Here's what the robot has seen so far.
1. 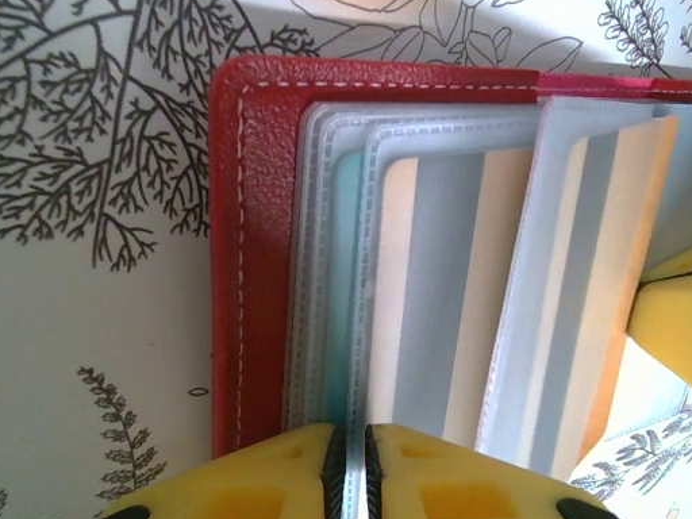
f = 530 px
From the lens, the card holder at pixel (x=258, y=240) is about 75 mm away.
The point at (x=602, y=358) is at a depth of 123 mm.
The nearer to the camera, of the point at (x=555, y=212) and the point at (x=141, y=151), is the point at (x=141, y=151).
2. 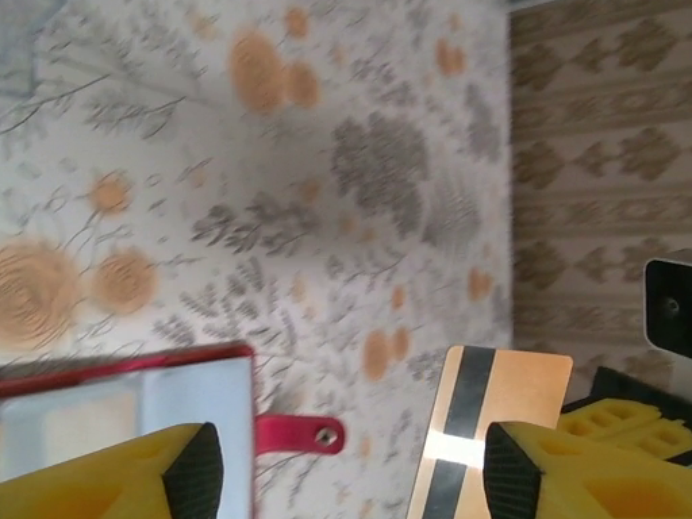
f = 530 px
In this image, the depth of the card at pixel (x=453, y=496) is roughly 166 mm.
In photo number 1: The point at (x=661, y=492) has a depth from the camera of 206 mm.
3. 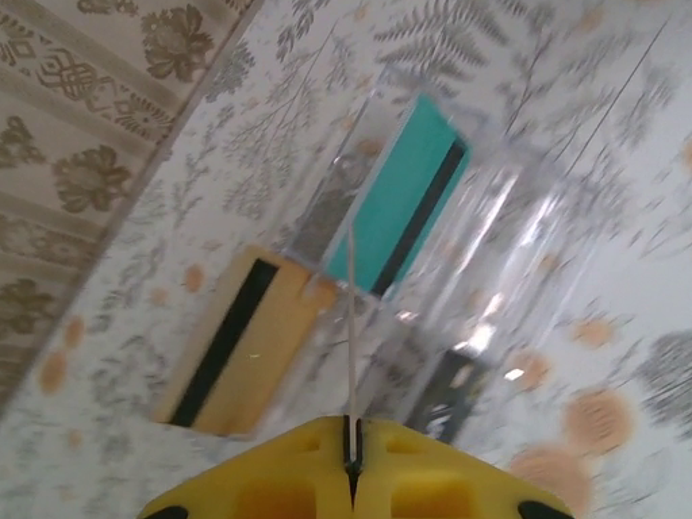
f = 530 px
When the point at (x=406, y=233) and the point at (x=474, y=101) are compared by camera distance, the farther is the point at (x=474, y=101).
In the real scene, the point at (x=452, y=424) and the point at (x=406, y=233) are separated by 103 mm, point to point.
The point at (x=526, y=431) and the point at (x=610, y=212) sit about 121 mm from each other.
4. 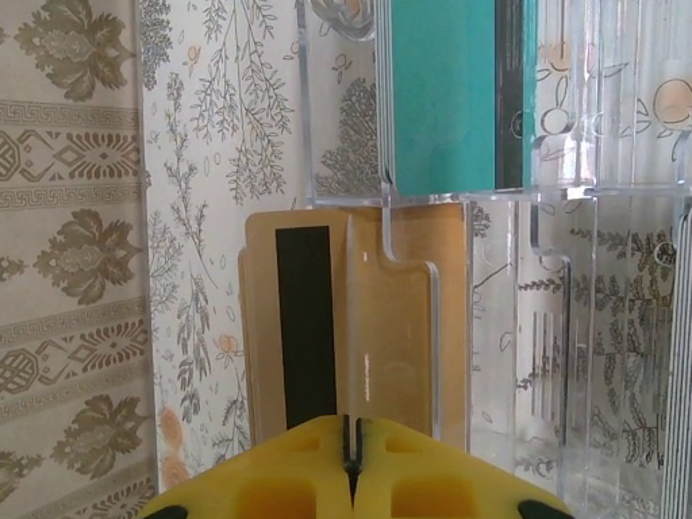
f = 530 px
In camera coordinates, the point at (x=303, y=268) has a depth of 121 mm.
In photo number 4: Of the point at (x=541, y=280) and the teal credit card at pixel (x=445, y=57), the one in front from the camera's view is the teal credit card at pixel (x=445, y=57).
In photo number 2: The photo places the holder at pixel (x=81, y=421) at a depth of 200 mm.
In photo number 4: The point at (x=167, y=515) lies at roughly 62 mm from the camera.
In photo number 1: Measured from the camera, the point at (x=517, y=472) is 71 mm away.
